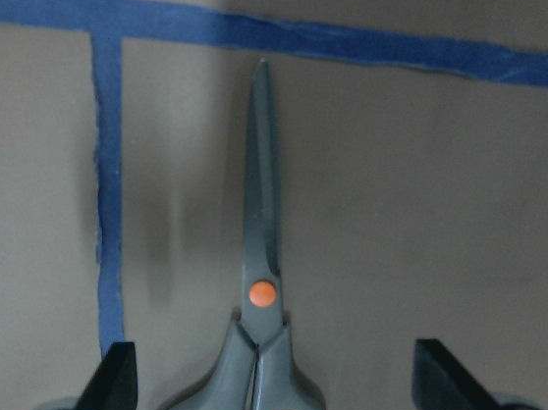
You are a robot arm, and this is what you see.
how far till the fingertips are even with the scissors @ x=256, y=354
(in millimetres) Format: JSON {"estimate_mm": 24}
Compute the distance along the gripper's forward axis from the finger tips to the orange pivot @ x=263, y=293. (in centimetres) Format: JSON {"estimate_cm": 1.3}
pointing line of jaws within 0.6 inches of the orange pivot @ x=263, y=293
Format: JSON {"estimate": false}
